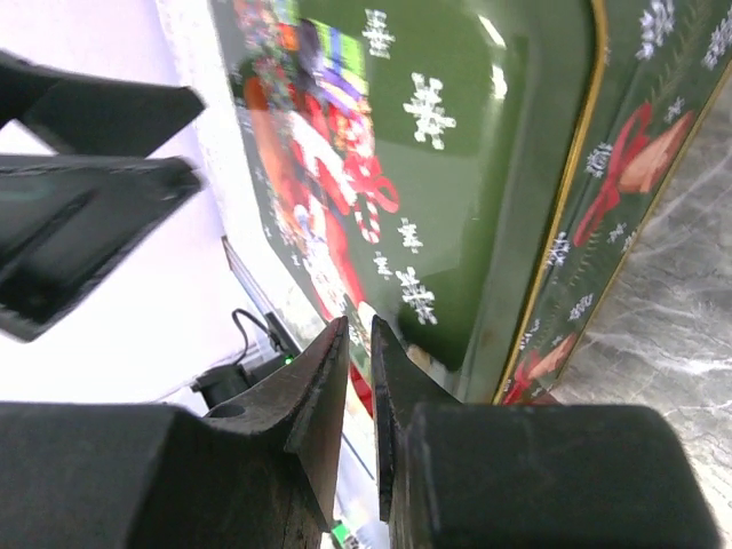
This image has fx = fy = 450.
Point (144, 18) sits 0.548 m from the camera.
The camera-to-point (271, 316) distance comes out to 0.675 m.
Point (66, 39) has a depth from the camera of 0.520 m.
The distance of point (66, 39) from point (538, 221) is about 0.638 m.
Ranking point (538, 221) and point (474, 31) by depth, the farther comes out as point (538, 221).
